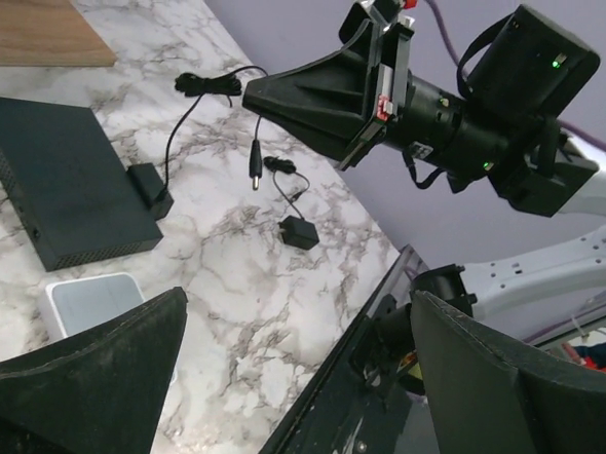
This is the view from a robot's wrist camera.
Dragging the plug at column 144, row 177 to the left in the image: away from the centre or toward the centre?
Away from the centre.

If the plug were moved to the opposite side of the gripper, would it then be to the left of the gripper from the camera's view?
No.

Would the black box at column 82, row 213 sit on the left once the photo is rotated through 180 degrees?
No.

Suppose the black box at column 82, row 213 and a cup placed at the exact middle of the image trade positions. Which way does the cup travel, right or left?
Left.

